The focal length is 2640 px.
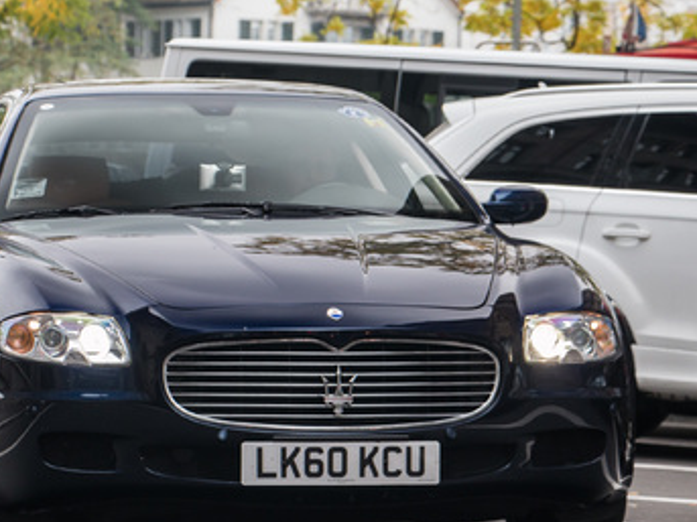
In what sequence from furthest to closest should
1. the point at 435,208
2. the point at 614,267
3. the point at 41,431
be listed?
the point at 614,267, the point at 435,208, the point at 41,431

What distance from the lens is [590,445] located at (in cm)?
759

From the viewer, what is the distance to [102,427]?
724cm

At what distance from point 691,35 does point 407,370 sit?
31.2 m

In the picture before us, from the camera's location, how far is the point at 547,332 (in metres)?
7.54

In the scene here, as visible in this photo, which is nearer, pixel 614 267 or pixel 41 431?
pixel 41 431

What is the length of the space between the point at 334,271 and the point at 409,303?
27 cm

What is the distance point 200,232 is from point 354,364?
0.91m

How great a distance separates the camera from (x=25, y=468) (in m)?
7.30

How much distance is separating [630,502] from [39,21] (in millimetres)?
22999

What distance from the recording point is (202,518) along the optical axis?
7422 mm

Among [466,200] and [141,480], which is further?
[466,200]

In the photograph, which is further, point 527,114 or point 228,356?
point 527,114

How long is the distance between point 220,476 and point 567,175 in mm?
5923

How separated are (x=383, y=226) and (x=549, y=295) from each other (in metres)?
0.86

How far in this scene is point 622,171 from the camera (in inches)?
505

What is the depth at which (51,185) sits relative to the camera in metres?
8.59

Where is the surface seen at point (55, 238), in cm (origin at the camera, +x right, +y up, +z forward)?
(-89, 7, 797)

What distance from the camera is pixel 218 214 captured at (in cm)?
835

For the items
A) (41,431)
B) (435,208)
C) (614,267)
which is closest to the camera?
(41,431)

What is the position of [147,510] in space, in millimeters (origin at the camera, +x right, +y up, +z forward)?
(-563, -700, 7371)

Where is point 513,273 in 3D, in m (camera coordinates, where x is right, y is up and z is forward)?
(0.48, -0.04, 7.77)

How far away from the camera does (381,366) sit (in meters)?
7.35
